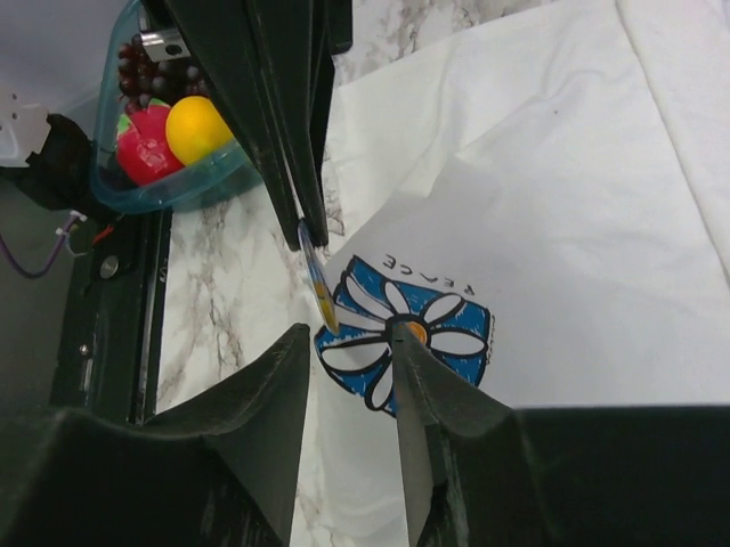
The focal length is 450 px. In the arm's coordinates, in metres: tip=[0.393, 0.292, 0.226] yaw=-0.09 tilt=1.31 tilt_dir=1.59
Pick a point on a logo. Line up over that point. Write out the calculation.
Logo: pixel (452, 325)
Spot straight below the gripper: (381, 355)
Error right in the picture ≈ 0.021 m
Error up in the picture ≈ 0.021 m
Picture right, in the arm's axes = (cos(yaw), sin(yaw)) = (cos(-0.09), sin(-0.09)) = (0.996, -0.090)
Picture up, in the arm's axes = (-sin(yaw), cos(yaw)) = (0.090, 0.996)
Move = error right × picture right + error up × picture up = 0.021 × (0.996, -0.090) + 0.021 × (0.090, 0.996) = (0.023, 0.019) m
Goal = tip + move = (0.393, 0.292) + (0.023, 0.019) = (0.416, 0.311) m
Distance to move = √(0.023² + 0.019²) = 0.030 m
Lined up before the move (within 0.02 m)? 0.030 ≥ 0.02, so no
